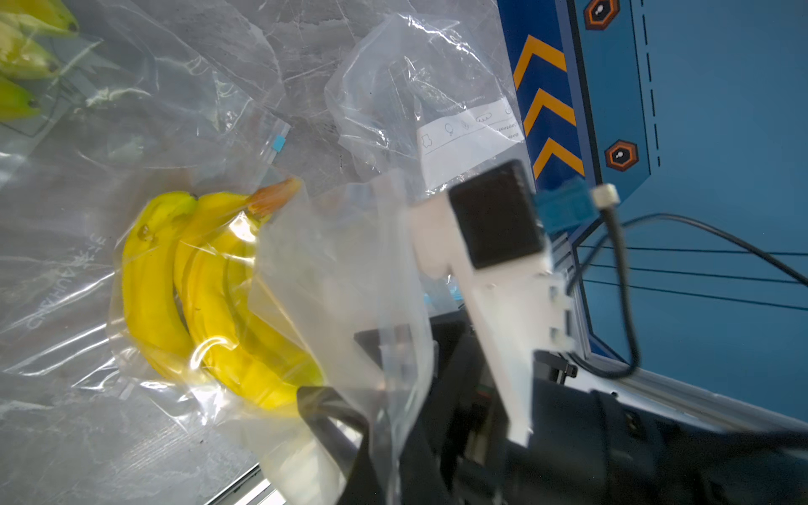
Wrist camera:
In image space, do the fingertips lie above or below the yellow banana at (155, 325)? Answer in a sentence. The fingertips appear below the yellow banana at (155, 325) in the 2D image.
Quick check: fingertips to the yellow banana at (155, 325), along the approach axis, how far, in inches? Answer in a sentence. The gripper's remaining advance to be level with the yellow banana at (155, 325) is 4.1 in.
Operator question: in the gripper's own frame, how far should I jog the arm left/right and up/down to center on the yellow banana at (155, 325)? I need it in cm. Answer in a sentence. In gripper coordinates, pointing the fingers straight at the yellow banana at (155, 325) calls for a shift of 18.1 cm to the left and 5.8 cm down.
